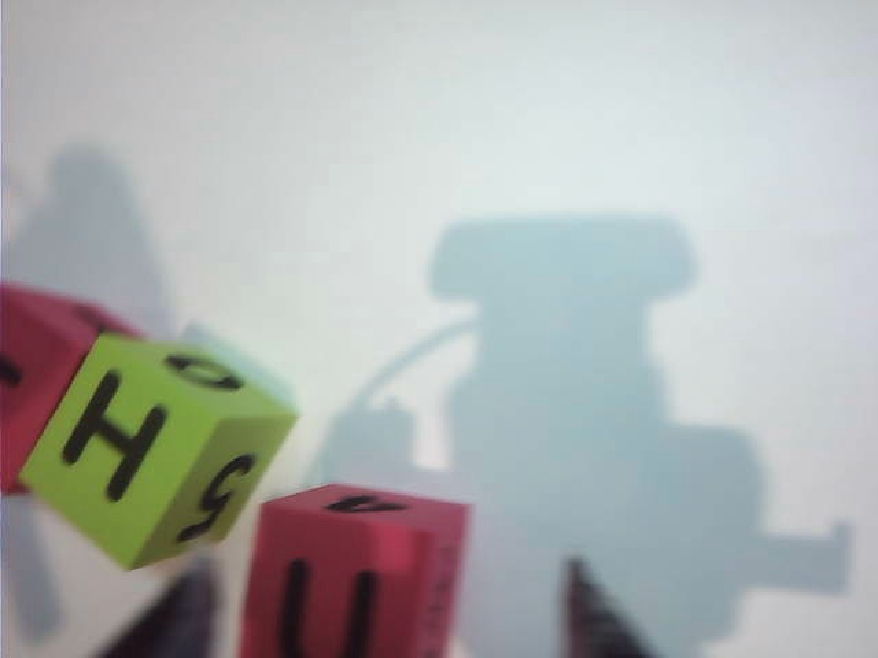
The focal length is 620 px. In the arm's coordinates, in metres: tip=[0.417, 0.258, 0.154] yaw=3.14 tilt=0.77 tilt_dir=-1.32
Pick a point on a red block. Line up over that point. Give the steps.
Red block: at (50, 332)
Spot straight below the gripper: (505, 505)
Offset right in the image ≈ -0.134 m
Offset up in the image ≈ 0.051 m
Image right, in the arm's axes = (cos(yaw), sin(yaw)) = (cos(3.14), sin(3.14)) = (-1.000, 0.002)
Image up, in the arm's axes = (-sin(yaw), cos(yaw)) = (-0.002, -1.000)
Move = offset right × image right + offset up × image up = -0.134 × (-1.000, 0.002) + 0.051 × (-0.002, -1.000) = (0.134, -0.051) m
New position = tip + move = (0.417, 0.258) + (0.134, -0.051) = (0.551, 0.207) m
Length of the move = √(0.134² + (-0.051)²) = 0.143 m
Lined up to begin with (within 0.02 m)? 0.143 ≥ 0.02, so no
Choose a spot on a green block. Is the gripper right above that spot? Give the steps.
Green block: at (159, 442)
Spot straight below the gripper: (505, 505)
Offset right in the image ≈ -0.094 m
Offset up in the image ≈ 0.018 m
Image right, in the arm's axes = (cos(yaw), sin(yaw)) = (cos(3.14), sin(3.14)) = (-1.000, 0.002)
Image up, in the arm's axes = (-sin(yaw), cos(yaw)) = (-0.002, -1.000)
Move = offset right × image right + offset up × image up = -0.094 × (-1.000, 0.002) + 0.018 × (-0.002, -1.000) = (0.094, -0.018) m
New position = tip + move = (0.417, 0.258) + (0.094, -0.018) = (0.511, 0.240) m
Length of the move = √(0.094² + (-0.018)²) = 0.096 m
Lined up (within 0.02 m)? 0.096 ≥ 0.02, so no
